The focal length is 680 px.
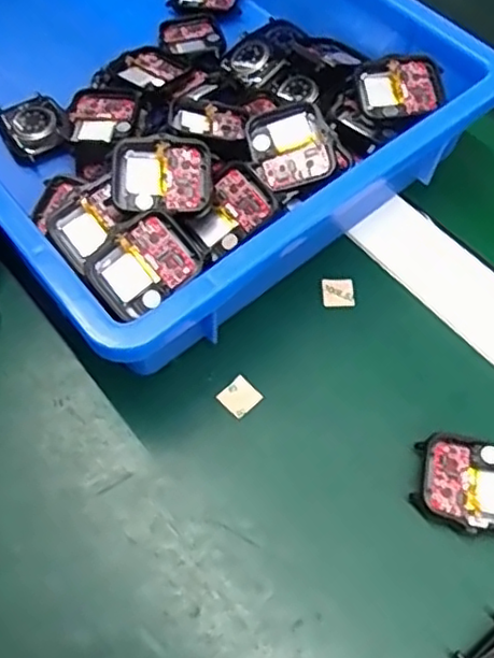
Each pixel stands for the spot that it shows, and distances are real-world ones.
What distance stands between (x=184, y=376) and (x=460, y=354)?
132mm

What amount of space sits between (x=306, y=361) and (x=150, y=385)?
0.075m

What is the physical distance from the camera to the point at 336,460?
0.304 meters

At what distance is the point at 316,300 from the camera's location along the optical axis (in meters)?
0.343

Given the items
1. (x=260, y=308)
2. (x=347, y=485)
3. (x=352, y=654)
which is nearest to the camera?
(x=352, y=654)

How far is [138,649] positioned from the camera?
269 millimetres

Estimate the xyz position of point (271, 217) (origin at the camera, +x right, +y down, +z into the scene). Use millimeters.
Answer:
(11, -48, 288)

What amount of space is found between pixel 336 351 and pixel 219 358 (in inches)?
2.25

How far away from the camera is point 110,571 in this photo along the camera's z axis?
280mm

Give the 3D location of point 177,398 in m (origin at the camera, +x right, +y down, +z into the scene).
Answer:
(-0.032, 0.031, 0.314)

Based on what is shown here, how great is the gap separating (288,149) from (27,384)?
16.4cm

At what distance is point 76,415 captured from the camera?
0.310 meters

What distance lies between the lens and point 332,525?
29.1 centimetres

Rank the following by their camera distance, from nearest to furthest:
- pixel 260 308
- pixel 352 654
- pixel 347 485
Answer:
pixel 352 654 < pixel 347 485 < pixel 260 308

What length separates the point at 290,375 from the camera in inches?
12.74

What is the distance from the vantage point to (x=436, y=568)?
28.2 cm

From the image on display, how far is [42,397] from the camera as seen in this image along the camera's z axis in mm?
315

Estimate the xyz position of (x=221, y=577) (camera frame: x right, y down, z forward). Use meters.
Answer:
(-0.010, 0.100, 0.280)

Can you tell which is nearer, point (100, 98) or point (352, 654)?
point (352, 654)

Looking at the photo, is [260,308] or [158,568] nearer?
[158,568]

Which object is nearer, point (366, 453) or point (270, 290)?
point (366, 453)

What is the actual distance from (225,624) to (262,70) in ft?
0.953

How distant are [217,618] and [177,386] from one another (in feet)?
0.326
